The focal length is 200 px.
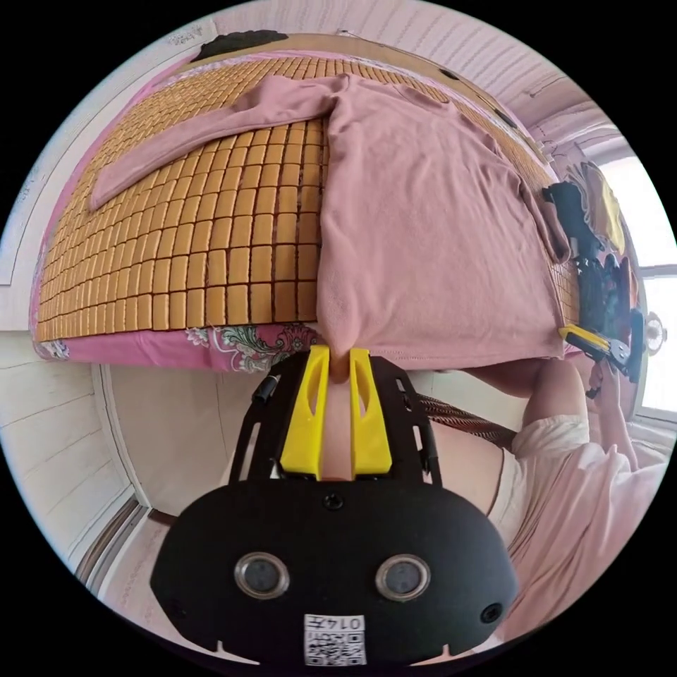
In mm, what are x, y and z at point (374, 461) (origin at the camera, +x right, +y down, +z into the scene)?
(12, 41, 62)

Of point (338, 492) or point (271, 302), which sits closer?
point (338, 492)

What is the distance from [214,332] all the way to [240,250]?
9.4 centimetres

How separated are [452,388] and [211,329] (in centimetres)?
108.7

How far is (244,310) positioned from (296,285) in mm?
61

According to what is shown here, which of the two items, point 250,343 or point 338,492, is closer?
point 338,492

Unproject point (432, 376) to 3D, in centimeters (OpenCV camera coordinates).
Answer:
(45.7, 15.6, 91.2)

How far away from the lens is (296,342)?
0.22 meters

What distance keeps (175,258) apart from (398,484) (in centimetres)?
28.1

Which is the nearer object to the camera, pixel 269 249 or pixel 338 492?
pixel 338 492

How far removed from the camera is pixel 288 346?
0.22 metres

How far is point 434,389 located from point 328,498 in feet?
3.31

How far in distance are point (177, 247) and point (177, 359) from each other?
0.14m

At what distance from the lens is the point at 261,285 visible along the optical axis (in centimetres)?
19.3

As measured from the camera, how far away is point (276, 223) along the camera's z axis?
0.643ft

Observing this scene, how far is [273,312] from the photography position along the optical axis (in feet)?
0.66

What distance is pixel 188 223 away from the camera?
0.17 metres

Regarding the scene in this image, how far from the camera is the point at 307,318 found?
0.677ft

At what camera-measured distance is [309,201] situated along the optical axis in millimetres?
200

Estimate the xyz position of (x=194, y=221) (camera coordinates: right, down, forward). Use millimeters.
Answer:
(-177, -150, 173)

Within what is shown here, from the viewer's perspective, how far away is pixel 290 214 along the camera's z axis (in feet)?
0.64
